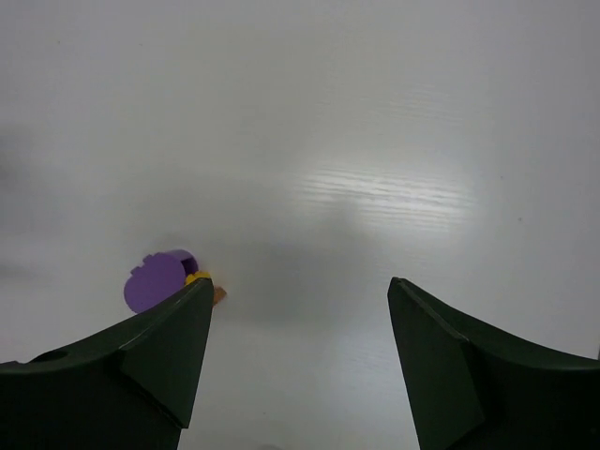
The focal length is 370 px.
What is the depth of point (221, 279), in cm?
34.2
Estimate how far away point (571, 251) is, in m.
0.313
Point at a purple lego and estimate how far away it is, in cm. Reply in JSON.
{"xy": [154, 279], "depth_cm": 31.6}
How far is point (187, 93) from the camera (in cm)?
33.4
